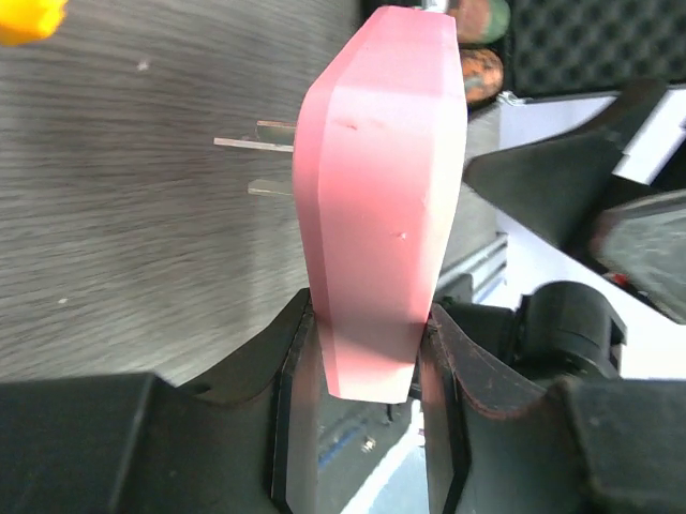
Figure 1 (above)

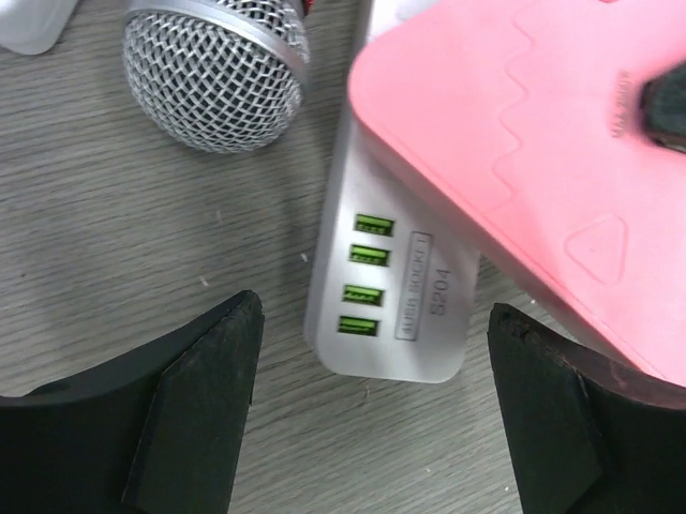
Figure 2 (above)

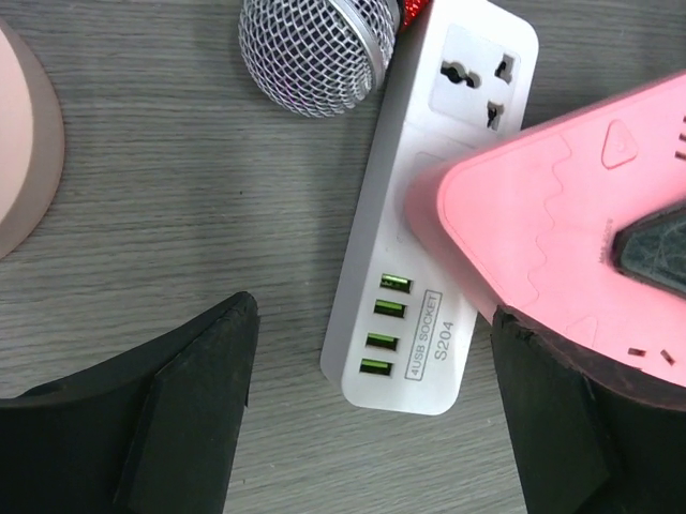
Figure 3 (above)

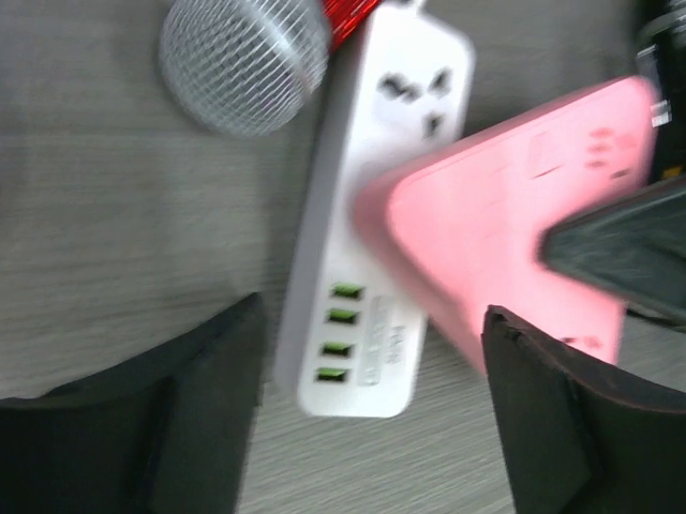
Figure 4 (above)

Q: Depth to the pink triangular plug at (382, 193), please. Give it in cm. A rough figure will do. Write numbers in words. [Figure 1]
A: eight centimetres
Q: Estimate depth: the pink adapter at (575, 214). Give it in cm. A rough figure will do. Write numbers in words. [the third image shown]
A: fifteen centimetres
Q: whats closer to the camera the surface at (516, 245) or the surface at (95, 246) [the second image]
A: the surface at (516, 245)
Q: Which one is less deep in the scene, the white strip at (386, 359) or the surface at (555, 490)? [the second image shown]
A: the surface at (555, 490)
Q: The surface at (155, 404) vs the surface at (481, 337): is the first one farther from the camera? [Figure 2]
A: no
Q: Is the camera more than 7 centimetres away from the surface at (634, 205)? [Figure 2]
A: yes
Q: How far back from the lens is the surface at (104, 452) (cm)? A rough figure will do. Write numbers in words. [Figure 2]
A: seven centimetres
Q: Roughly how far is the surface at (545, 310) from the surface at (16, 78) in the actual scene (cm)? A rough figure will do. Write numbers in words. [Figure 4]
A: twenty centimetres
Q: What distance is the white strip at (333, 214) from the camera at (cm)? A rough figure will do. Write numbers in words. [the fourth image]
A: seventeen centimetres
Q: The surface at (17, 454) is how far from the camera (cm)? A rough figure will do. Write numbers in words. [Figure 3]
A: five centimetres
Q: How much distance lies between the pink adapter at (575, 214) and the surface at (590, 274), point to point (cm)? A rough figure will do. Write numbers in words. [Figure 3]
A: two centimetres
